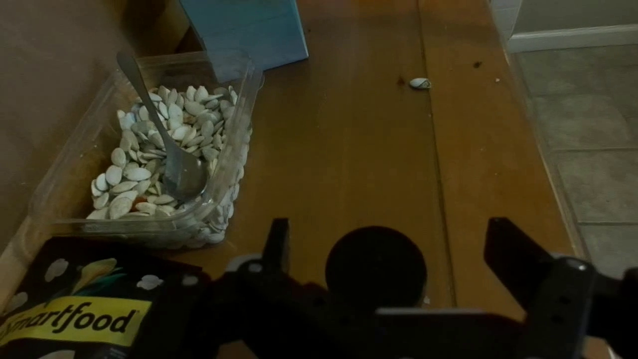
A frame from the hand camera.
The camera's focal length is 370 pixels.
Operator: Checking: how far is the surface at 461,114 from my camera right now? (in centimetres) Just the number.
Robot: 33.0
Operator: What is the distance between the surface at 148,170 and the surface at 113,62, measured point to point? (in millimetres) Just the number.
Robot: 138
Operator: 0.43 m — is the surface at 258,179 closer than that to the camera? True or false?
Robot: True
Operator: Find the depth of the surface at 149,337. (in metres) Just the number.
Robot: 0.086
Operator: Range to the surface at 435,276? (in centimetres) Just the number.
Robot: 24.5
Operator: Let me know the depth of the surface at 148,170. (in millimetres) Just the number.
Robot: 302
